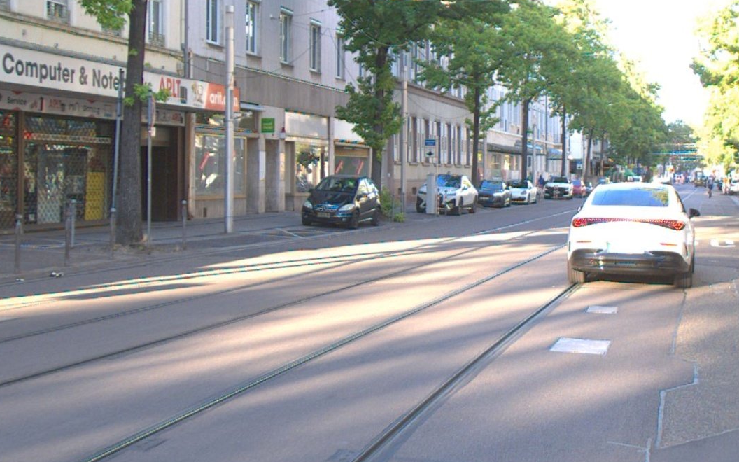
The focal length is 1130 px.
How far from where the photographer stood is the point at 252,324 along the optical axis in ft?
39.1

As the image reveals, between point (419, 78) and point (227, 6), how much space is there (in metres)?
20.9

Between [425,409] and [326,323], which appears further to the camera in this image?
[326,323]

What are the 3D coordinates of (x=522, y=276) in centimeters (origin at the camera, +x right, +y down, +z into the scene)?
(239, 68, 1764)

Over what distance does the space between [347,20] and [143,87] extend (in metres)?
17.9

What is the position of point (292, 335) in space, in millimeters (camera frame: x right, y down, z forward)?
(-748, 967, 11124)

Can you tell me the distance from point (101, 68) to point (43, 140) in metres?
2.52

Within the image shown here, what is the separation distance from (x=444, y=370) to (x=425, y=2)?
99.2 feet

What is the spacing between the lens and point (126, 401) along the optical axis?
7749 mm

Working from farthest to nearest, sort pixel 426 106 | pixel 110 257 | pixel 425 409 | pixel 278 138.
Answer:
1. pixel 426 106
2. pixel 278 138
3. pixel 110 257
4. pixel 425 409

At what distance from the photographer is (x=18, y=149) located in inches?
1068

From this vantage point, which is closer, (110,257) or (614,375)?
(614,375)

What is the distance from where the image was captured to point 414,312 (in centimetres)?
1312

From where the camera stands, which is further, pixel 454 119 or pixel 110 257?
pixel 454 119

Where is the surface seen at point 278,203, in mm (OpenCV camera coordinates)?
(-3442, -1004, 43260)

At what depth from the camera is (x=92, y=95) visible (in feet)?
90.0

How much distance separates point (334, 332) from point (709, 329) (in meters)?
3.99

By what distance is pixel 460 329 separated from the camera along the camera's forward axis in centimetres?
1144

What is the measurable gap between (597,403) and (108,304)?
7810 millimetres

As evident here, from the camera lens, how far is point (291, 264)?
20.6m

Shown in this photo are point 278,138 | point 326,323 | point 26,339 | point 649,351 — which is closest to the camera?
point 649,351

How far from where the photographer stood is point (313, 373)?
29.3 feet

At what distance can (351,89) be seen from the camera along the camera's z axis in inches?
1686
